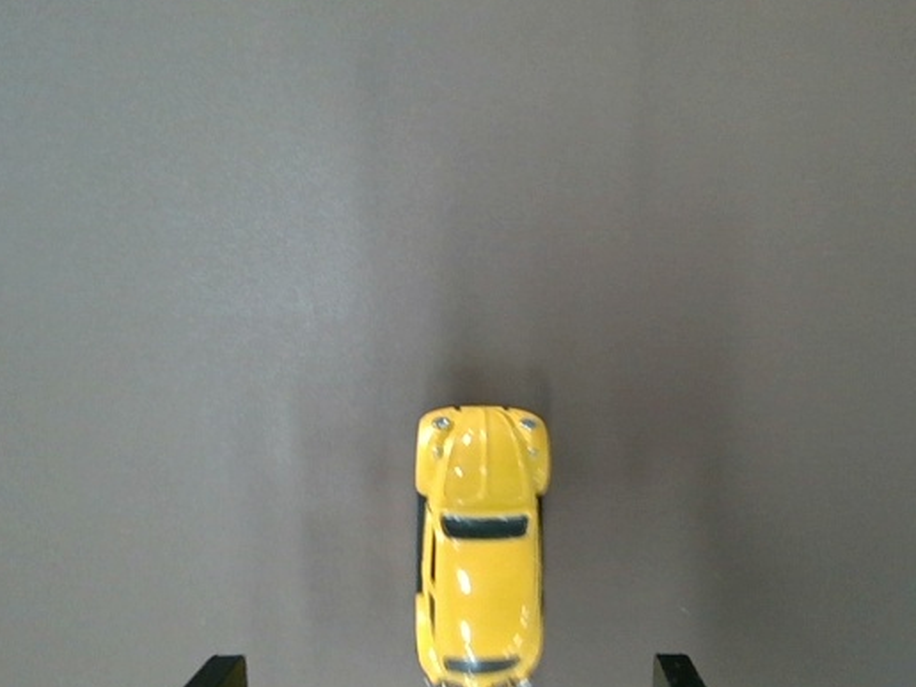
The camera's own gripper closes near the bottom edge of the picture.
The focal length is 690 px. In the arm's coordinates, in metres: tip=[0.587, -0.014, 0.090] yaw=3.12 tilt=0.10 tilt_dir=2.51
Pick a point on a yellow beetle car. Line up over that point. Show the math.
Yellow beetle car: at (483, 453)
Spot straight below the gripper: (448, 568)
Gap right in the image: about 0.013 m
Gap up in the image: about 0.035 m
Image right, in the arm's axes = (cos(yaw), sin(yaw)) = (cos(3.12), sin(3.12)) = (-1.000, 0.022)
Image up, in the arm's axes = (-sin(yaw), cos(yaw)) = (-0.022, -1.000)
Move = gap right * image right + gap up * image up = 0.013 * (-1.000, 0.022) + 0.035 * (-0.022, -1.000) = (-0.014, -0.035) m
Goal = tip + move = (0.587, -0.014) + (-0.014, -0.035) = (0.573, -0.049) m
Length of the move = sqrt((-0.014)^2 + (-0.035)^2) = 0.038 m
Lined up before moving (within 0.02 m)? 0.038 >= 0.02, so no
